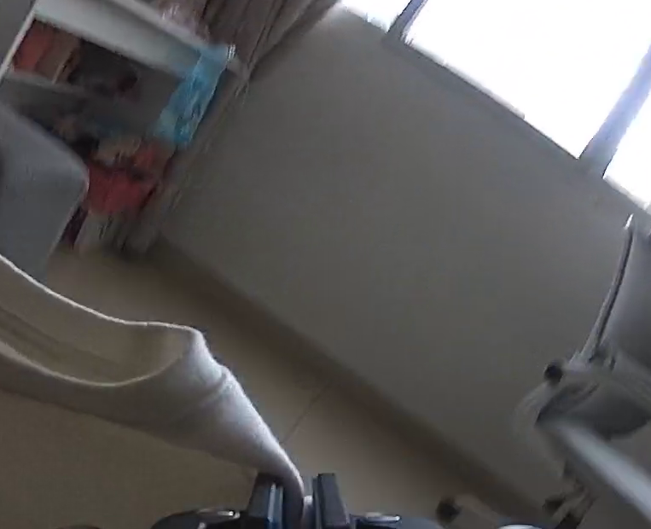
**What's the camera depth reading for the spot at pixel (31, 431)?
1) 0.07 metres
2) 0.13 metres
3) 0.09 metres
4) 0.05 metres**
2

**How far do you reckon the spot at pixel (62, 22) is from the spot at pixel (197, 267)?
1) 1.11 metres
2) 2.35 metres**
1

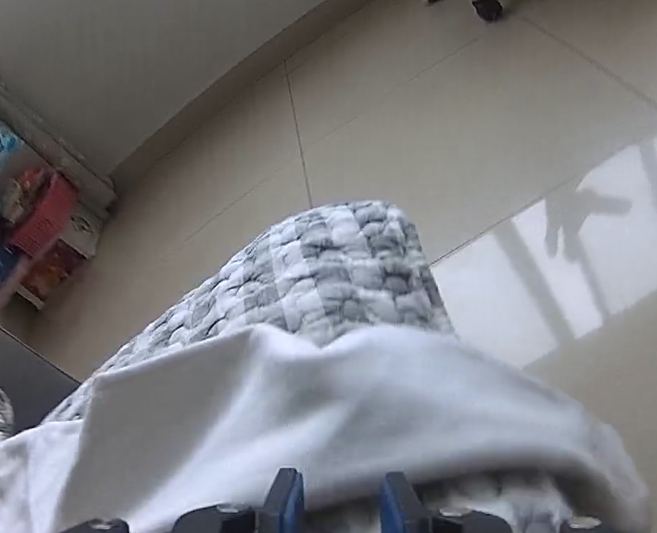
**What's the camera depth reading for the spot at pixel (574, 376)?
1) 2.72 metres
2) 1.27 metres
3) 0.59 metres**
3

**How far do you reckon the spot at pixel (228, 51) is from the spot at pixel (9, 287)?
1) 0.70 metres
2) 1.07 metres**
2

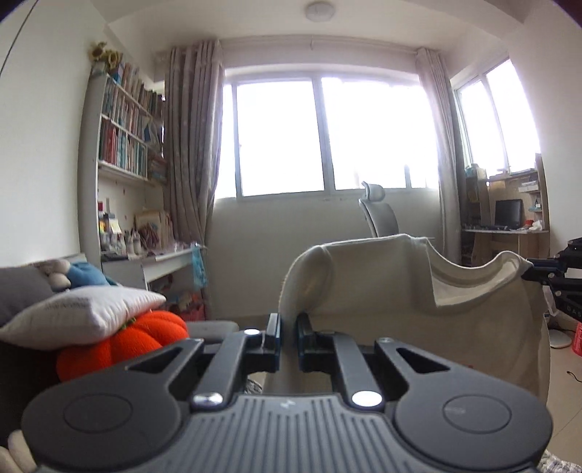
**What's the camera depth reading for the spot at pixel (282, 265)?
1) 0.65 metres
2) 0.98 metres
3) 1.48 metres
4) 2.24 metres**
4

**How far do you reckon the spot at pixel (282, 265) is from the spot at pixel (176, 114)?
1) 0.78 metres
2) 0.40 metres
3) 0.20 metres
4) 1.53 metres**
4

